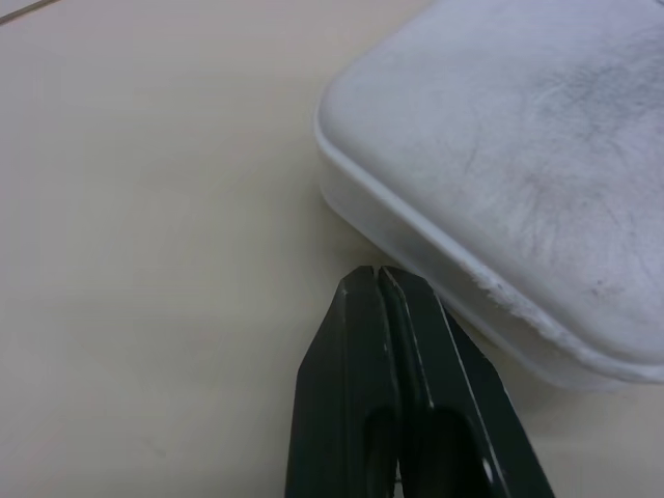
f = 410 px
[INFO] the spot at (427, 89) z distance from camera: 8.7cm
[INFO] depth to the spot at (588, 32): 9.8cm
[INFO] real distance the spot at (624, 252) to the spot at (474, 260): 2.5cm
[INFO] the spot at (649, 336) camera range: 6.4cm
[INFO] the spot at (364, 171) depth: 8.2cm
